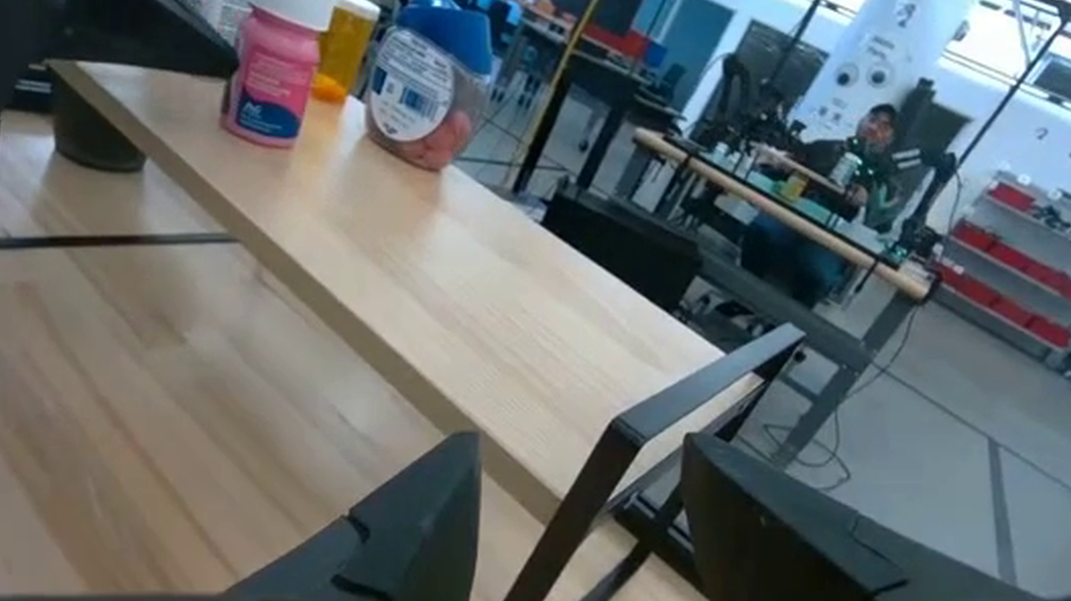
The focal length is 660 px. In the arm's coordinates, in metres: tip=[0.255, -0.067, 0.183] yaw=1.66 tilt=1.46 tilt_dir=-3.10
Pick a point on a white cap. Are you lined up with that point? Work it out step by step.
White cap: at (354, 3)
Spot straight below the gripper: below the image
Gap right in the image: about -0.137 m
Gap up in the image: about 0.373 m
Image right, in the arm's axes = (cos(yaw), sin(yaw)) = (cos(1.66), sin(1.66)) = (-0.089, 0.996)
Image up, in the arm's axes = (-sin(yaw), cos(yaw)) = (-0.996, -0.089)
Move = gap right * image right + gap up * image up = -0.137 * (-0.089, 0.996) + 0.373 * (-0.996, -0.089) = (-0.359, -0.170) m
Target = tip + move = (0.255, -0.067) + (-0.359, -0.170) = (-0.104, -0.237) m
Distance to move = sqrt((-0.359)^2 + (-0.170)^2) = 0.397 m
Lined up (within 0.02 m)? 0.397 >= 0.02, so no
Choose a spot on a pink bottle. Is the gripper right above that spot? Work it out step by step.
Pink bottle: at (263, 31)
Spot straight below the gripper: below the image
Gap right in the image: about -0.143 m
Gap up in the image: about 0.241 m
Image right, in the arm's axes = (cos(yaw), sin(yaw)) = (cos(1.66), sin(1.66)) = (-0.089, 0.996)
Image up, in the arm's axes = (-sin(yaw), cos(yaw)) = (-0.996, -0.089)
Move = gap right * image right + gap up * image up = -0.143 * (-0.089, 0.996) + 0.241 * (-0.996, -0.089) = (-0.227, -0.164) m
Target = tip + move = (0.255, -0.067) + (-0.227, -0.164) = (0.028, -0.231) m
Distance to move = sqrt((-0.227)^2 + (-0.164)^2) = 0.280 m
Lined up (within 0.02 m)? 0.280 >= 0.02, so no
